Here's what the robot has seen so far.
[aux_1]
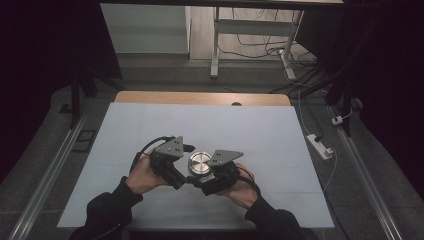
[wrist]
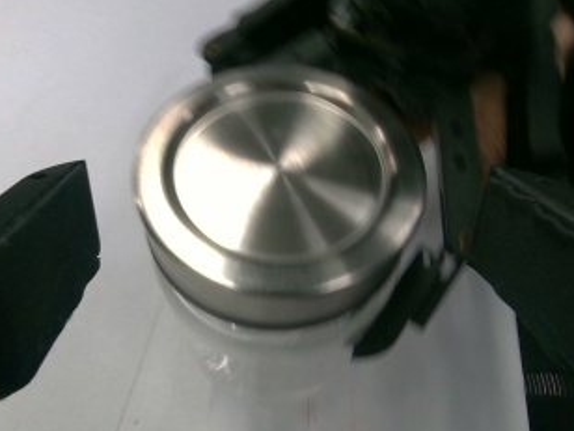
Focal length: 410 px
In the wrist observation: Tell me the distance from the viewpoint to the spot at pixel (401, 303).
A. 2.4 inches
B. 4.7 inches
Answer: B.
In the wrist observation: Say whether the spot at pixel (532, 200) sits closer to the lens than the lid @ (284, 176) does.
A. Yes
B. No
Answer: A.
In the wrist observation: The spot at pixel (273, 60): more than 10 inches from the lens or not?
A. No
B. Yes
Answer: A.
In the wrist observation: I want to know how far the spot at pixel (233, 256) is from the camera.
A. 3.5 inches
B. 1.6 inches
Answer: A.
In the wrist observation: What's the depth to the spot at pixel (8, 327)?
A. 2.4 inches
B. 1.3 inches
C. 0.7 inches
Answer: A.
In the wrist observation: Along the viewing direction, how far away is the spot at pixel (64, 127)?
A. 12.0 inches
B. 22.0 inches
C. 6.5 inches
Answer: A.
